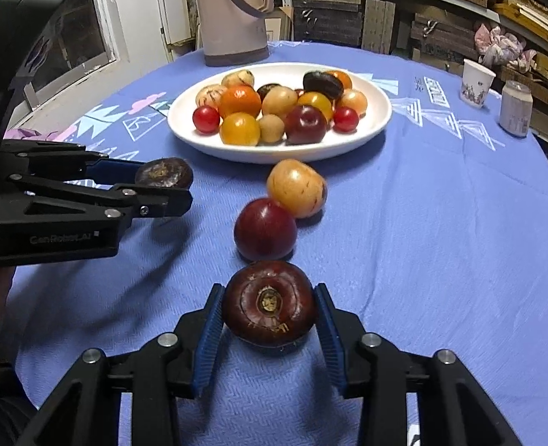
| nearer to lens (the surface at (198, 275) / the reddish chestnut @ (270, 303)) | reddish chestnut @ (270, 303) |
| nearer to lens (the surface at (310, 402) / the surface at (81, 66)) | surface at (310, 402) |
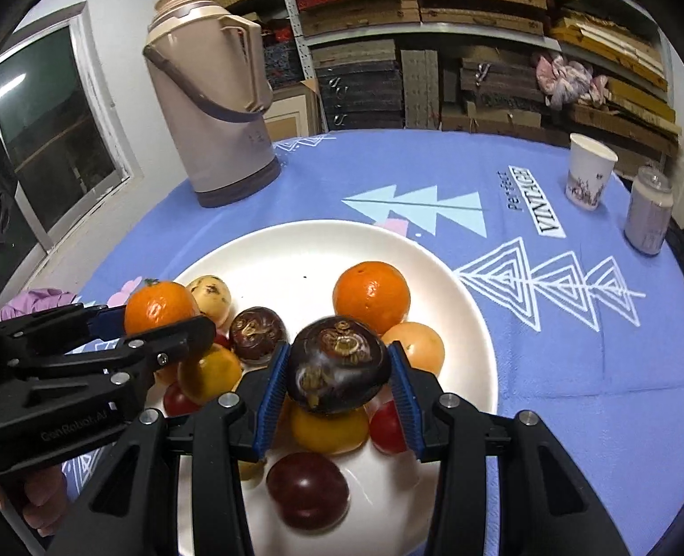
| nearer to lens (the dark plum @ (307, 489) / the plate @ (306, 242)) | dark plum |
| nearer to lens (the dark purple mangosteen @ (337, 367) / the surface at (516, 375)) | dark purple mangosteen @ (337, 367) |
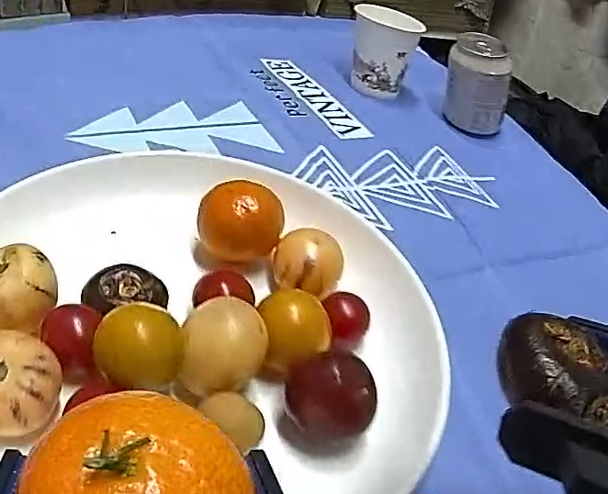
| nearer to lens (the mangosteen @ (558, 371) / the can @ (476, 81)) | mangosteen |
| nearer to lens (the white plate @ (117, 209) / the paper cup @ (381, 49)) | white plate |
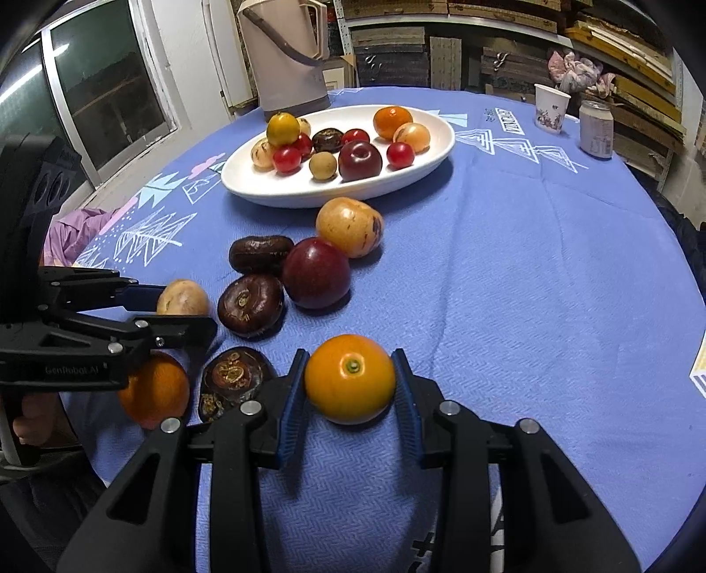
| nearer to lens (the orange-yellow fruit @ (349, 385) / the blue tablecloth @ (529, 287)) | orange-yellow fruit |
| nearer to lens (the surface at (408, 240) / the surface at (178, 109)) | surface at (408, 240) |
